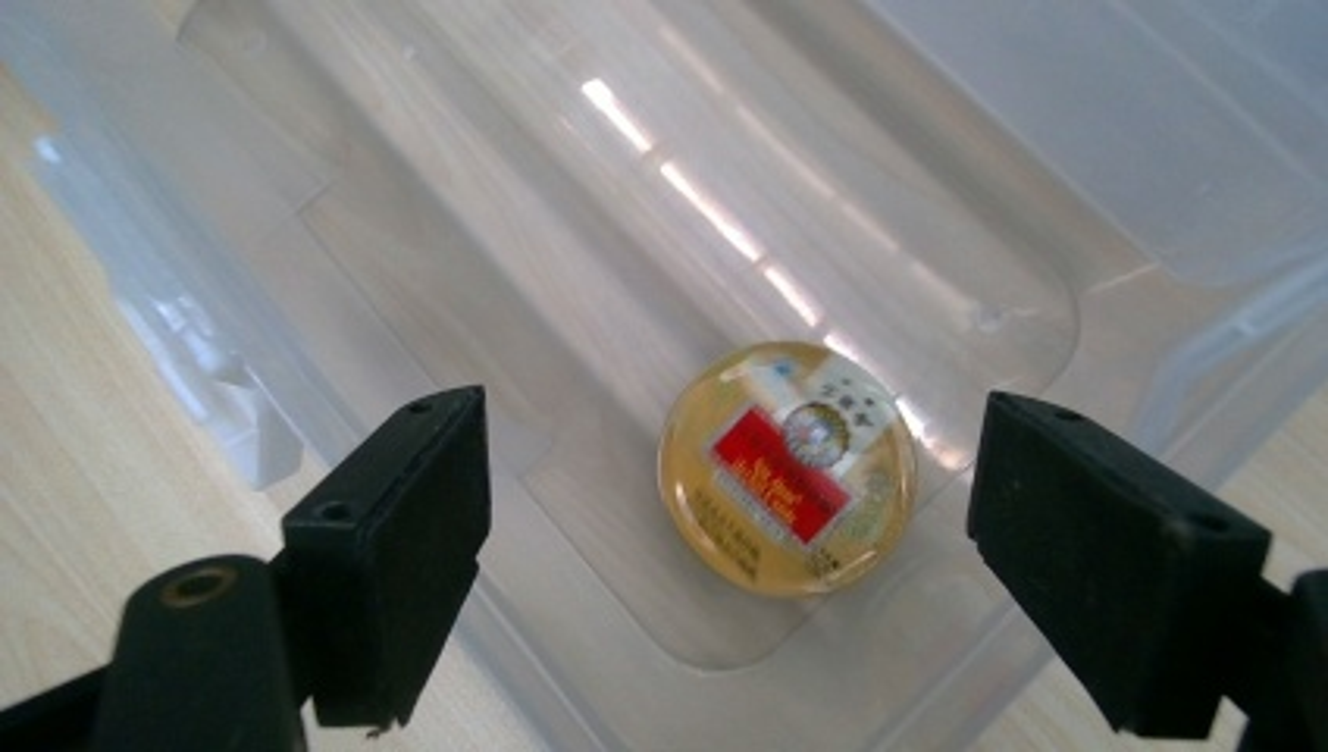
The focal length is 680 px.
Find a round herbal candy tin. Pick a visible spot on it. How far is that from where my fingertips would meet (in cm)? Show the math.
Where the fingertips would meet: at (716, 415), depth ≈ 11.2 cm
Round herbal candy tin: at (787, 446), depth ≈ 17.4 cm
Ahead = object depth - fingertip depth = 17.4 - 11.2 = 6.2 cm
Right of the fingertips ≈ 2.3 cm
Down from the fingertips ≈ 1.2 cm
Distance = sqrt(ahead^2 + right^2 + down^2) = sqrt(6.2^2 + 2.3^2 + 1.2^2) = 6.7 cm
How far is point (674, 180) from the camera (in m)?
0.233
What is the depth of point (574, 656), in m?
0.205
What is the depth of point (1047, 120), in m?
0.232
